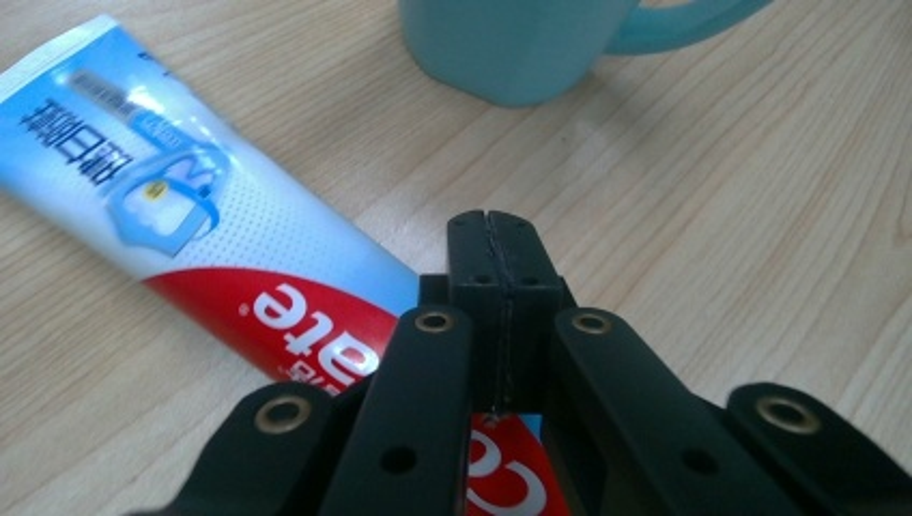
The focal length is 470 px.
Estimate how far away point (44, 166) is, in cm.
11.4
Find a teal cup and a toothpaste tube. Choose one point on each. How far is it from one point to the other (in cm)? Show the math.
Teal cup: at (510, 50), depth ≈ 13.2 cm
Toothpaste tube: at (125, 162), depth ≈ 11.4 cm
Difference across the image ≈ 10.3 cm
Depth difference = 13.2 - 11.4 = 1.8 cm
Distance = √(difference across the image² + depth difference²) = √(10.3² + 1.8²) = 10.5 cm
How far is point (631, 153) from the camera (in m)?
0.160
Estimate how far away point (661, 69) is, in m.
0.174
